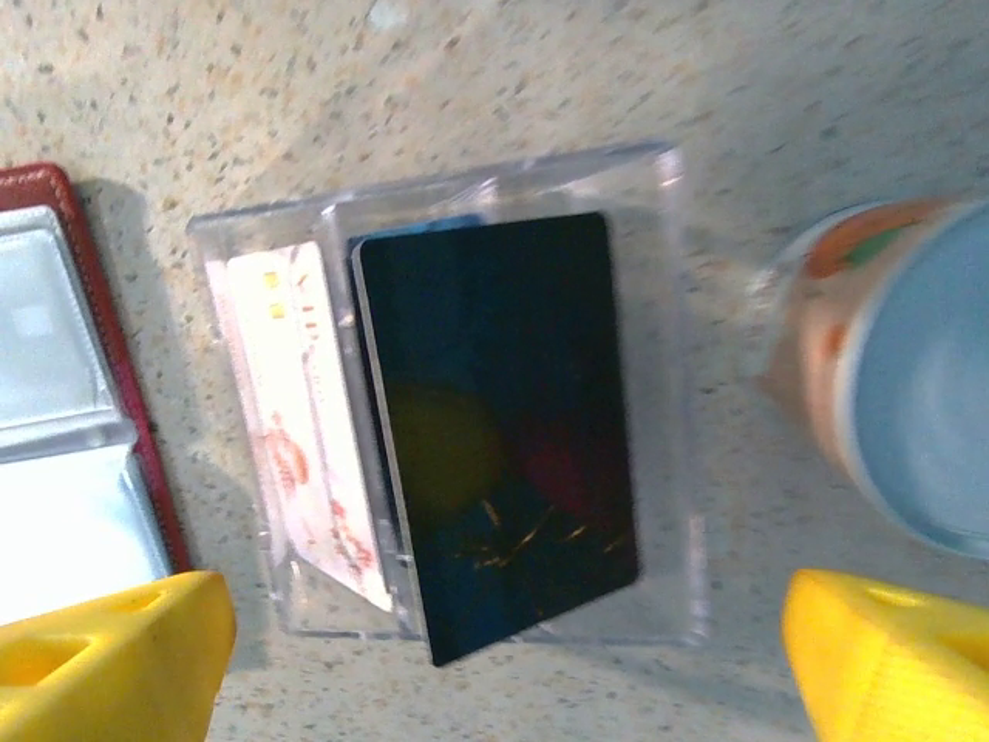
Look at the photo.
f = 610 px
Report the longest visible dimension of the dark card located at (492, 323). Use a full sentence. The longest visible dimension of the dark card located at (492, 323) is 0.084 meters.
